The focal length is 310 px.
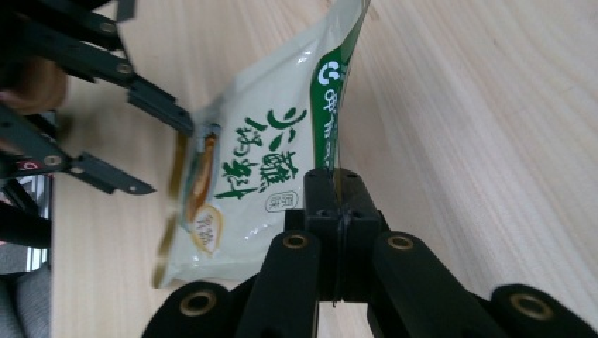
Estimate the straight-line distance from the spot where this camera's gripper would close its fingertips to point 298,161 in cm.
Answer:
8.0

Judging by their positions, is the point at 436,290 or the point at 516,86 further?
the point at 516,86

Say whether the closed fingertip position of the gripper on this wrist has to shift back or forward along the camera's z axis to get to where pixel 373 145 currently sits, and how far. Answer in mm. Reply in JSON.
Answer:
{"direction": "forward", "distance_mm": 79}

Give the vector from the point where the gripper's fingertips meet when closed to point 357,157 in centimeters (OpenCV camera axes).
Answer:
(2.8, -1.4, 7.9)

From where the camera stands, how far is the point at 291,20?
0.241 metres

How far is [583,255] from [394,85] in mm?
133

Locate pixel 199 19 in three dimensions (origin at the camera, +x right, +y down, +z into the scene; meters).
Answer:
(-0.087, -0.132, 0.269)

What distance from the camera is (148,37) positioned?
279 mm

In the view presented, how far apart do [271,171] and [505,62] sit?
0.517 ft

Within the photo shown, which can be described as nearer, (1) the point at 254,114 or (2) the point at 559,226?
(2) the point at 559,226

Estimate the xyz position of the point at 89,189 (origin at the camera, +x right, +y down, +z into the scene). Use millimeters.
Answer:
(-166, 16, 242)

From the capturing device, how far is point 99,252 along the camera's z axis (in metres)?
0.222

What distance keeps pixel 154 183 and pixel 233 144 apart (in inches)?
2.79

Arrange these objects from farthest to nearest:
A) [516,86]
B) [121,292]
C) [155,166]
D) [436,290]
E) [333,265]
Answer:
[155,166], [121,292], [516,86], [333,265], [436,290]

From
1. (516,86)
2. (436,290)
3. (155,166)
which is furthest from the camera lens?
(155,166)

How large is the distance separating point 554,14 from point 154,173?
28.5cm

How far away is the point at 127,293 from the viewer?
206mm

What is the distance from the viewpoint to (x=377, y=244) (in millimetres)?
72

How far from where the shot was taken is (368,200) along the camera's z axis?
87 mm

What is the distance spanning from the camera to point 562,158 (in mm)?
160

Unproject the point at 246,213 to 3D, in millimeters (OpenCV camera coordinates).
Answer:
(-33, 28, 195)

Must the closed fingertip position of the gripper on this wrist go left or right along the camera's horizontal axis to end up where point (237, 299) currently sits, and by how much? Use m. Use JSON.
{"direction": "left", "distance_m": 0.021}

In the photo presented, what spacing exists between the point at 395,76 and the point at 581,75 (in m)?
0.100

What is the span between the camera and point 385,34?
0.213 m

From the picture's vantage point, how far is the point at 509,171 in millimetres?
165

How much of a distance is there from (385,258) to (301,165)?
4.94 inches

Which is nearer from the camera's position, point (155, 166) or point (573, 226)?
point (573, 226)
